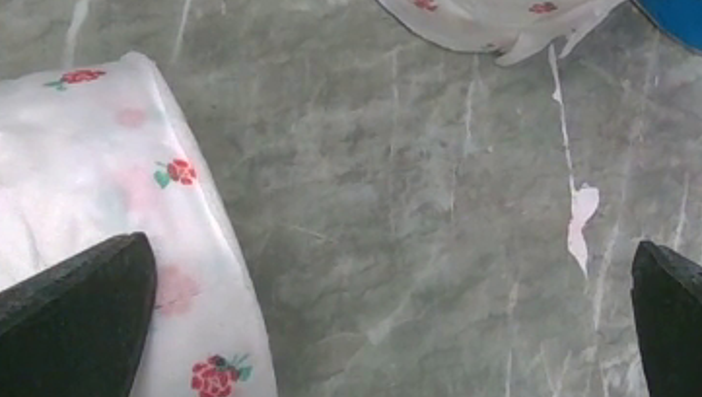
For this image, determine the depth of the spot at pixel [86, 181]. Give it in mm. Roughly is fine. roughly 158 mm
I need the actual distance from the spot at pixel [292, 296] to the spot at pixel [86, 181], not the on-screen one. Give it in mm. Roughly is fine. roughly 124 mm
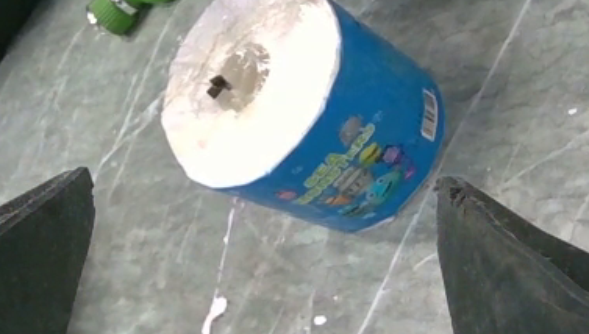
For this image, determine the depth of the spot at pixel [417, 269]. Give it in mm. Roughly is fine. roughly 352 mm
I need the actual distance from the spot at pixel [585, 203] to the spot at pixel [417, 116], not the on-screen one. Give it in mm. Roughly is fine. roughly 86 mm
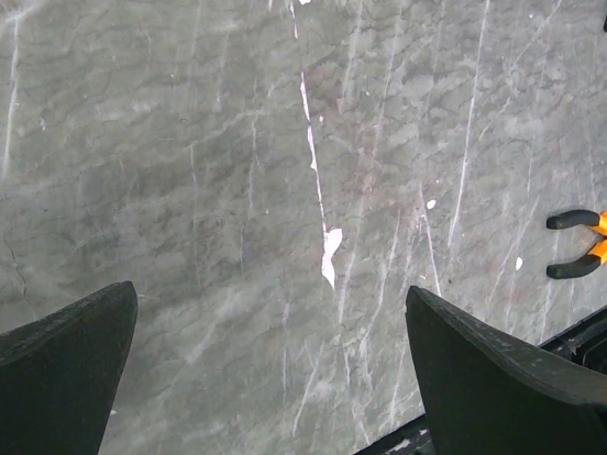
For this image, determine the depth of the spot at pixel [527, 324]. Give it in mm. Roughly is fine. roughly 370 mm
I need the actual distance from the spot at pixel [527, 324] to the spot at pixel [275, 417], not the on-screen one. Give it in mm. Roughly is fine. roughly 227 mm
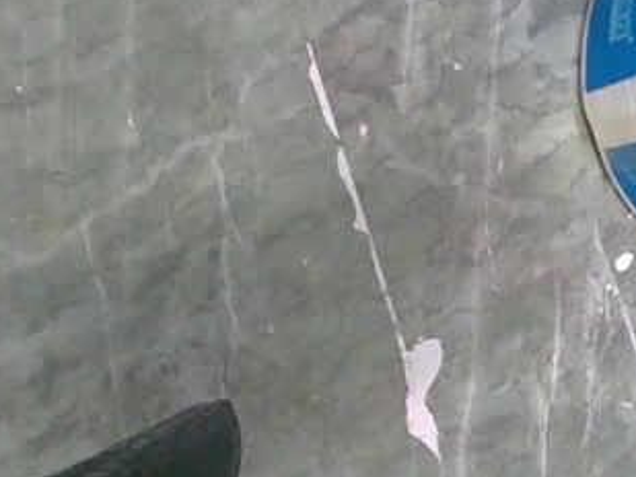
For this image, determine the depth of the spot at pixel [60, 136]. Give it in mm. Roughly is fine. roughly 217 mm
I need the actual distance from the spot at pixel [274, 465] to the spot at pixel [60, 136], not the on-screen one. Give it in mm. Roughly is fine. roughly 91 mm
